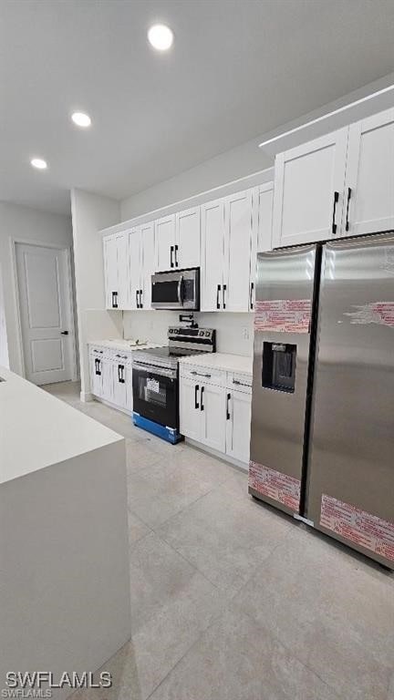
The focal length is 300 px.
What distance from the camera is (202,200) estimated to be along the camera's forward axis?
3041 millimetres

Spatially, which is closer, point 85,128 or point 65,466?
point 65,466

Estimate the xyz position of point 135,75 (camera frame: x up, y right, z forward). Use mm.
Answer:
(1957, -438, 2135)

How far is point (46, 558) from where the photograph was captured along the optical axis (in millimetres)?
1005

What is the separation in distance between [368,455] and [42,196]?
17.2 feet

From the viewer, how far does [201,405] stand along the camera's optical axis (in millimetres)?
2857

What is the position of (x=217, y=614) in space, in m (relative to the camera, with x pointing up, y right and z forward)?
(-1.27, 0.10, 1.44)

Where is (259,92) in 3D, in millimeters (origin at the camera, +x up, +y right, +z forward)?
(1956, 474, 2277)

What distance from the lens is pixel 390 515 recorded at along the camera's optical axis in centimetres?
162

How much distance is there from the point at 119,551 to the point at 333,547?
1381mm

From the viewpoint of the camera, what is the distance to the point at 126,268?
4.12 meters

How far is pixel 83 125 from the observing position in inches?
108

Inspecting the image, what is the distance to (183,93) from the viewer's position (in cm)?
230

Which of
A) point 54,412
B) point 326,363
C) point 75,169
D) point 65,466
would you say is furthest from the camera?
point 75,169

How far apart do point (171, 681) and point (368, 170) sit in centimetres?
257

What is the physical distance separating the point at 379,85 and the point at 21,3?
2.33m

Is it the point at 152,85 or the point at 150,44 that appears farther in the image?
the point at 152,85

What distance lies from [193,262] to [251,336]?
991 mm

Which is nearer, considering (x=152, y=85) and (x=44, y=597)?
(x=44, y=597)

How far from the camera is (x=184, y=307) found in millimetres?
3242

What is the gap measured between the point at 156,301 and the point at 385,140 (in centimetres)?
258

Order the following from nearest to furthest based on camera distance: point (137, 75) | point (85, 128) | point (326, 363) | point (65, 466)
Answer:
point (65, 466)
point (326, 363)
point (137, 75)
point (85, 128)

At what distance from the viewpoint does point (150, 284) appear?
380 centimetres
